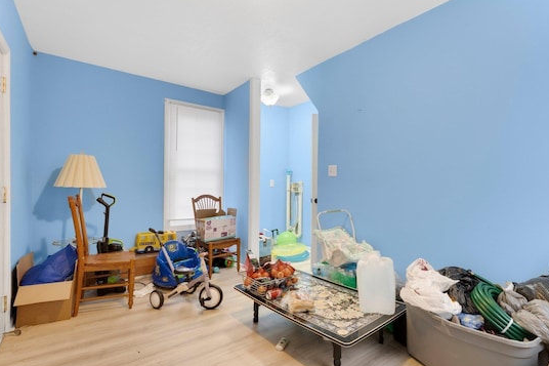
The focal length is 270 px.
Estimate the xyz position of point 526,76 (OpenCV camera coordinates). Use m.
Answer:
(1.62, -0.68, 1.60)

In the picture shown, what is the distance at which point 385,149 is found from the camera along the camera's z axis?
242 cm

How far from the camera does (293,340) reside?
6.52 ft

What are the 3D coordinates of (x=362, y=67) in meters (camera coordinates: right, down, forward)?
(0.90, -1.17, 2.65)

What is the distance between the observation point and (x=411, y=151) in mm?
2220

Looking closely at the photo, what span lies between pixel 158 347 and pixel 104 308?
3.25 ft

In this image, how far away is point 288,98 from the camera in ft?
15.1

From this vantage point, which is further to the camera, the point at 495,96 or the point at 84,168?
the point at 84,168

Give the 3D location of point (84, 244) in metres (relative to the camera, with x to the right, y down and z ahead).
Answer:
(-1.79, 0.59, 2.67)

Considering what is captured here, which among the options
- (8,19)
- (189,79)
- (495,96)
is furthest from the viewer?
(189,79)

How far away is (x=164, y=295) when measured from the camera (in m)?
2.82

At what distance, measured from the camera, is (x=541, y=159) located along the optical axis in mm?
1540

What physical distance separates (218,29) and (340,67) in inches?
51.1

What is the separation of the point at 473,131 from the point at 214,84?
3336mm

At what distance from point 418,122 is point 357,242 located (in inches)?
49.7

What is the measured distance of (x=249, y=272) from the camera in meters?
2.36

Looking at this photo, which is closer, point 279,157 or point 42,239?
point 42,239

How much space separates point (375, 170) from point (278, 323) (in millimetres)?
1636

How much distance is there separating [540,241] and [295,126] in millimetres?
3913

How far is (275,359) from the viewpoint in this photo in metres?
1.78

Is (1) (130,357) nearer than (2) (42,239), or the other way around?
(1) (130,357)

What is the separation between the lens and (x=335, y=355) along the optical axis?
1.60 meters

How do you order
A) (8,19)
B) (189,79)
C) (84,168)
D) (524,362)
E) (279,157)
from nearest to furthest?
(524,362), (8,19), (84,168), (189,79), (279,157)
